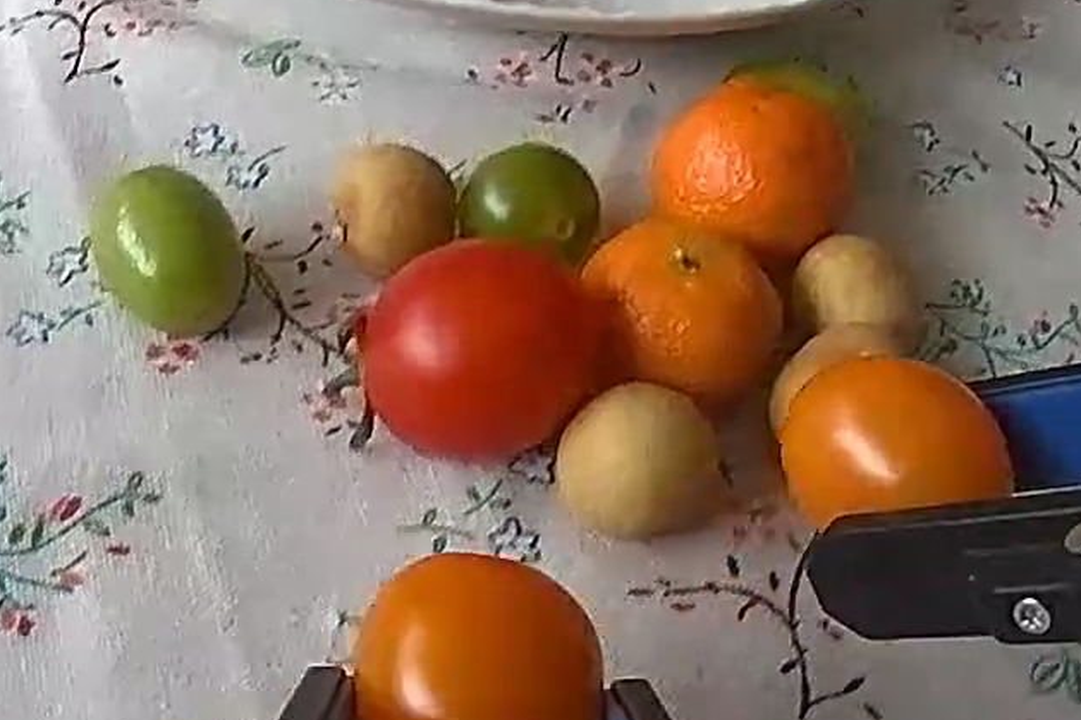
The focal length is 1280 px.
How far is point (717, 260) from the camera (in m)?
0.22
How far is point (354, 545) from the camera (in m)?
0.21
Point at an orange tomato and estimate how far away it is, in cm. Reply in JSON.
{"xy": [476, 696], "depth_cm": 13.9}
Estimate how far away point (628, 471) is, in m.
0.20
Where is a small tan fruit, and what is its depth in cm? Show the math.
Position in the image: (640, 459)
Edge pixels: (554, 463), (722, 463)
Apparent size = 722 - 554 = 168 px
Real size ≈ 2.8 cm
Depth = focal length × real size / apparent size = 1280 × 2.8 / 168 = 21.3 cm
